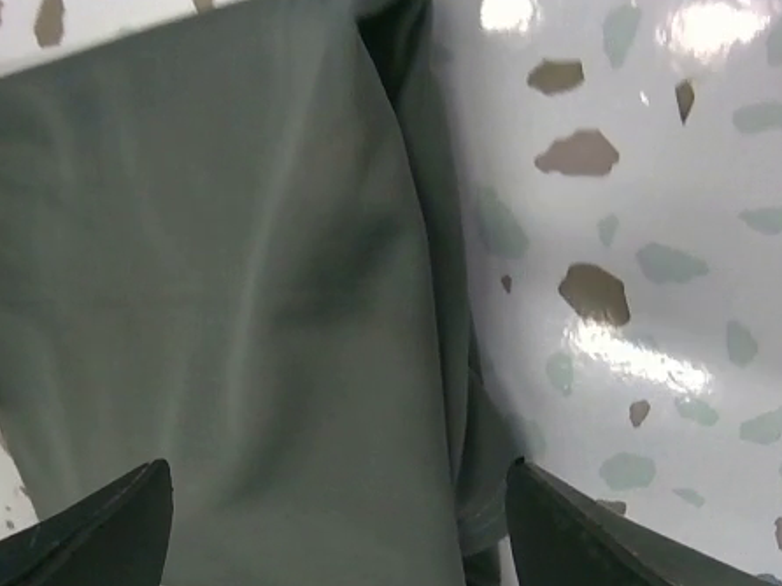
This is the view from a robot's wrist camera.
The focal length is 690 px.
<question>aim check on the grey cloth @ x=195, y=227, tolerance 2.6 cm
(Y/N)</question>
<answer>N</answer>
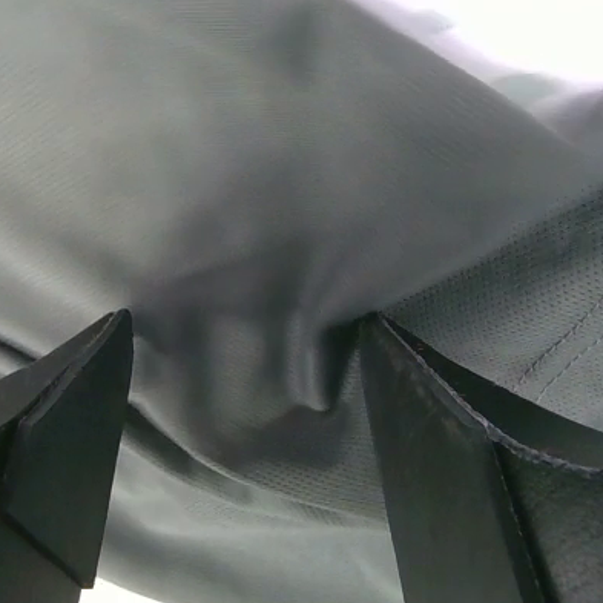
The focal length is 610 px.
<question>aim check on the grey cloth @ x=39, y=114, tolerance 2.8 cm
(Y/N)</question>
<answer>N</answer>
